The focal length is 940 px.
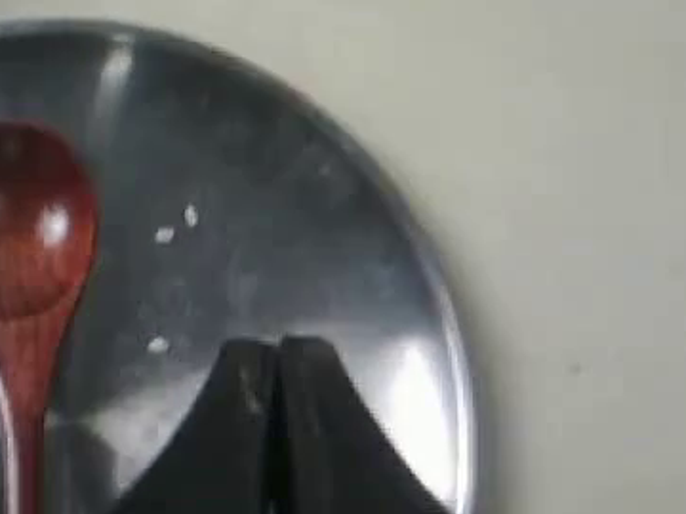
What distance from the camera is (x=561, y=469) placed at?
26.8 centimetres

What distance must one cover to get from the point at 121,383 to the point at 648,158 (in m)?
0.175

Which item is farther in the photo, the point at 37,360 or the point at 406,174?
the point at 406,174

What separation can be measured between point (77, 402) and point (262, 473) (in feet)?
0.528

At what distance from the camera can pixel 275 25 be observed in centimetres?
27.7

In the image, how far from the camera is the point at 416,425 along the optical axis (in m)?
0.249

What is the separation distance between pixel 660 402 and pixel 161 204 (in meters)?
0.152

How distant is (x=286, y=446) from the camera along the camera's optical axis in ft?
0.312

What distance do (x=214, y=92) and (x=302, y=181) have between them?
0.113 feet

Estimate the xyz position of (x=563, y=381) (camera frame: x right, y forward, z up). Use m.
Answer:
(0.061, 0.275, -0.034)

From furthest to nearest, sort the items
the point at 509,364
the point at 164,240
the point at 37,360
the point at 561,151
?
1. the point at 561,151
2. the point at 509,364
3. the point at 164,240
4. the point at 37,360

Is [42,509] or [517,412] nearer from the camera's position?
[42,509]

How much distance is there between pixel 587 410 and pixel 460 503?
53 mm

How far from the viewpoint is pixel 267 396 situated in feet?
0.328

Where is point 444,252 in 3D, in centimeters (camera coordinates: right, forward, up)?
(2.9, 27.5, 0.2)

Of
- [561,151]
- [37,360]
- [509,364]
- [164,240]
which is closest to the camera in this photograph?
[37,360]

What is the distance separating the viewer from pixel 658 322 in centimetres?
28.8

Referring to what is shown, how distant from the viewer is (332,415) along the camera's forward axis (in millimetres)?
97

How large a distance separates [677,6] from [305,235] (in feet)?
0.520

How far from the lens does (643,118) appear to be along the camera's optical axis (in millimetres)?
304

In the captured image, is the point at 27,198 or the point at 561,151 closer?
the point at 27,198

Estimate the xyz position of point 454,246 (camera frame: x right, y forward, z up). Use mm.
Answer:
(32, 276, 3)

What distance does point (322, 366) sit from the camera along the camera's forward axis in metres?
0.108
